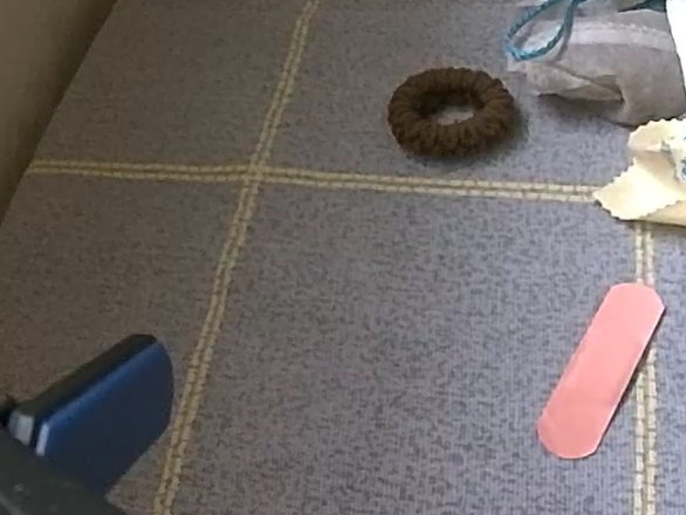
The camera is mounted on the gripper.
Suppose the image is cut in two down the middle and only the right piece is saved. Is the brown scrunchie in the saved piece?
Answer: yes
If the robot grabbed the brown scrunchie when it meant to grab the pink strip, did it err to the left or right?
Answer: left
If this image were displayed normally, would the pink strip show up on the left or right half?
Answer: right
